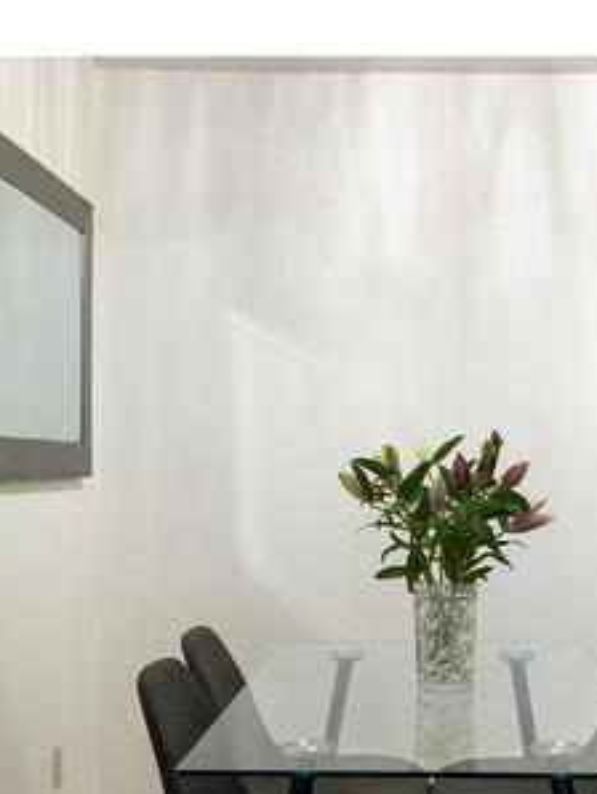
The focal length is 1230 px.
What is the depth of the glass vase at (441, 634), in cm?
242.8
